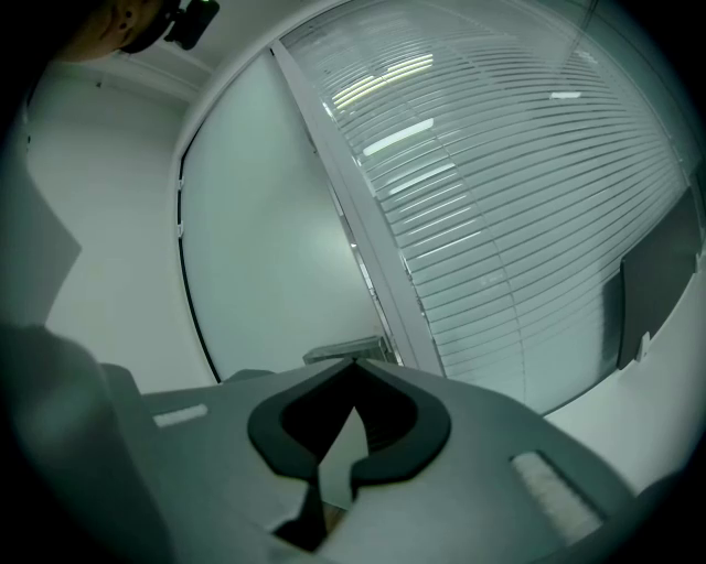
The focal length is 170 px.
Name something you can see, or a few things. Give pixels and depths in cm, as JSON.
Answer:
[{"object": "handle", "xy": [349, 350], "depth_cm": 28.1}]

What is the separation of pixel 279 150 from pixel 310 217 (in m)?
0.199

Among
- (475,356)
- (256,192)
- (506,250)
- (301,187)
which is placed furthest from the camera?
(256,192)

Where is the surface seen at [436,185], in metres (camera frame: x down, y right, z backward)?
(-0.138, 0.119, -0.211)

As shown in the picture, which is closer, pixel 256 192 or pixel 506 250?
pixel 506 250

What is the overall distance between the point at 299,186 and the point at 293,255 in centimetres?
13.9

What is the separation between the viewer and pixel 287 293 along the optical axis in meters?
0.338

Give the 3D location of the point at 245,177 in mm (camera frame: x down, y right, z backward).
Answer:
(-267, -287, -349)

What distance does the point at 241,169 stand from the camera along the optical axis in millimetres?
353

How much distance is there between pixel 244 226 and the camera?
0.363 m

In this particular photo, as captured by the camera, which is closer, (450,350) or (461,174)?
(461,174)

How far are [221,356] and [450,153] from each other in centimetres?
86.7

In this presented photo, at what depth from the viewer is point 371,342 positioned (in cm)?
27.2

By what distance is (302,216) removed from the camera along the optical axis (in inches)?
11.93

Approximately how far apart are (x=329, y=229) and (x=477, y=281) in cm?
25.4

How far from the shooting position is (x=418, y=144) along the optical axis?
207mm

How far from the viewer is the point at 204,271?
0.465 metres

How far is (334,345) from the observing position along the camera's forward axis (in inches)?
12.36
